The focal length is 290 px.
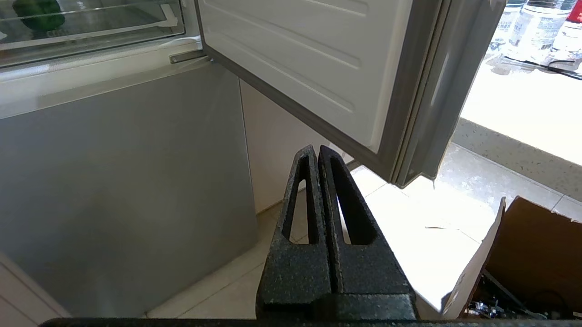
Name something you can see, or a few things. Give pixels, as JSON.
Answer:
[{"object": "cardboard box", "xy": [532, 254]}]

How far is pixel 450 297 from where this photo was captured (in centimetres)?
100.9

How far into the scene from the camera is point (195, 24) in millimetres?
637
